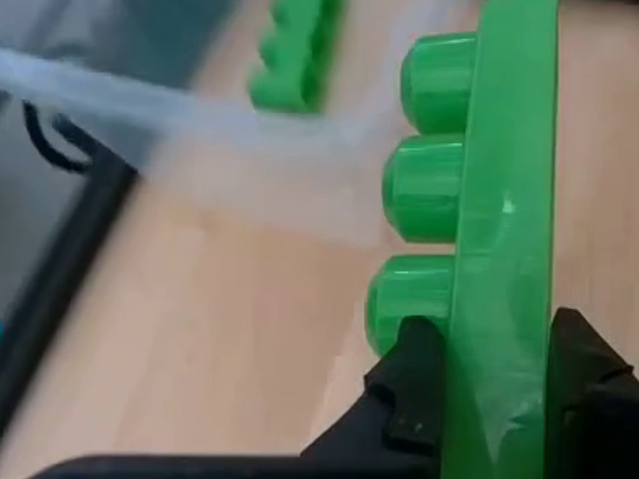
In this photo, of the surface at (462, 447) and the surface at (248, 117), the more distant one is the surface at (248, 117).
From the camera's viewpoint, the closer of the surface at (139, 58) and the surface at (634, 316) is the surface at (634, 316).
The z-distance from the camera to the surface at (332, 257) is 31.2 cm.
Measured from the camera, the surface at (105, 309) is 32.8 cm away.
The surface at (332, 257) and the surface at (634, 316) sit about 16.4 cm from each other.
The surface at (309, 86) has a depth from the camera of 33.7 cm.
